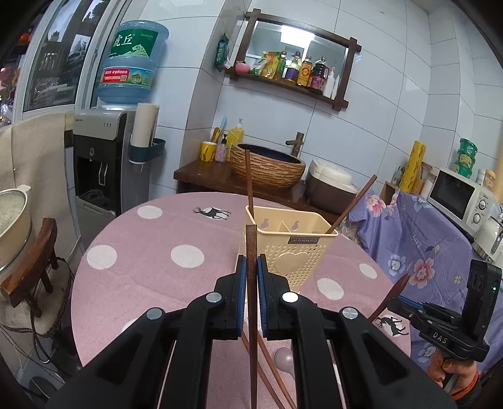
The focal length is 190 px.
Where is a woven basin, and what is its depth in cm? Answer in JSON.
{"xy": [273, 168], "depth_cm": 79.0}
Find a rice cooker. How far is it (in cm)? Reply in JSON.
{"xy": [330, 191], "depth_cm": 74.7}
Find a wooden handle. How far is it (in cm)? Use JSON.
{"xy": [362, 192], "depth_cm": 27.3}
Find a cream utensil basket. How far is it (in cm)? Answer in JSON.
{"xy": [292, 239], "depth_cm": 25.7}
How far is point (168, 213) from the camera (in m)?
0.490
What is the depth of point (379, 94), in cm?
91.2
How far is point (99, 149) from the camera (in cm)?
54.7
